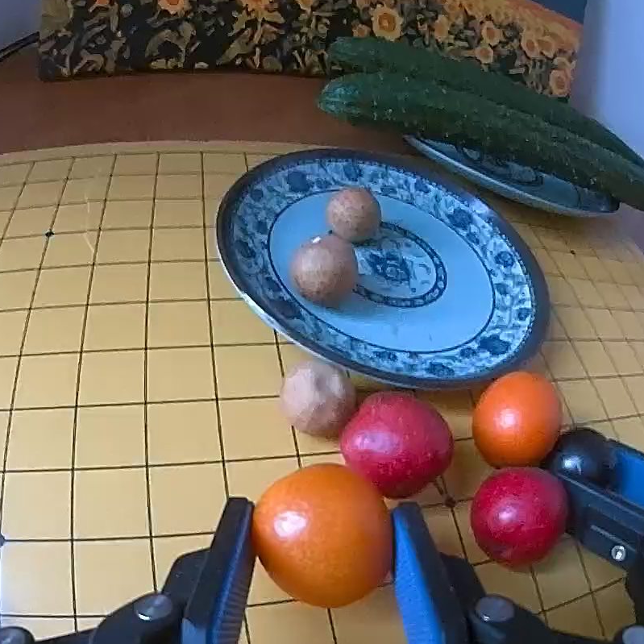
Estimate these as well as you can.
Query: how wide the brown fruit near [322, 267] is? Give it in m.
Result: About 0.024 meters.
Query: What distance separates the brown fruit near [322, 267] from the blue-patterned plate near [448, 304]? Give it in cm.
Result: About 6.4 centimeters.
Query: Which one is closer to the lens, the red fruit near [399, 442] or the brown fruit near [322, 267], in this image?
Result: The red fruit.
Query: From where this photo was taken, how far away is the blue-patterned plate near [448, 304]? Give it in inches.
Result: About 8.1 inches.
